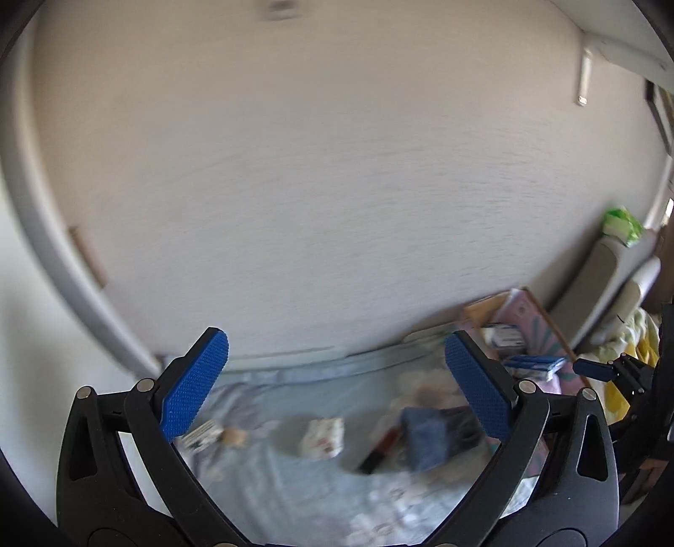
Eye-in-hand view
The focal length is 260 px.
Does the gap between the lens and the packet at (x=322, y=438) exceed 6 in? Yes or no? Yes
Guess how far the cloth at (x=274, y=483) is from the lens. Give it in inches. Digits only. 10.8
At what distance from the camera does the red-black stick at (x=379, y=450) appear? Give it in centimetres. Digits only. 31.9
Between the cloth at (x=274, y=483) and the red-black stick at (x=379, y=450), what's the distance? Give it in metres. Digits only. 0.167
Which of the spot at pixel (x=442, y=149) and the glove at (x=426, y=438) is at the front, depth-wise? spot at pixel (x=442, y=149)
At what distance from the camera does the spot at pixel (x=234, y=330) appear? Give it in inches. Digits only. 12.5
